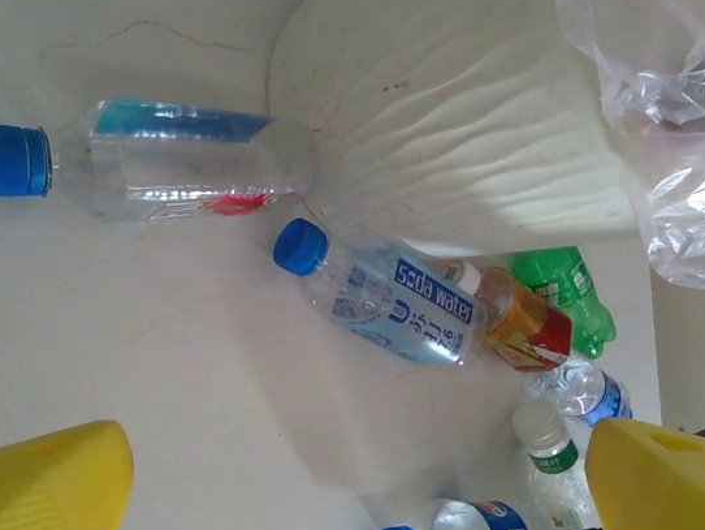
The range from the camera to the surface at 147,421 is 26.5 cm.
In this image, the depth of the surface at 552,192 is roughly 23.0 cm.
In camera coordinates, the surface at 284,94 has a depth of 32.3 cm.
The estimated distance from the surface at 66,129 to the surface at 226,41 is 13.1 cm.
The additional distance from the camera to the surface at 501,435, beyond the surface at 226,41, is 12.1 cm.
The camera sees the surface at 66,129 at a depth of 24.0 cm.
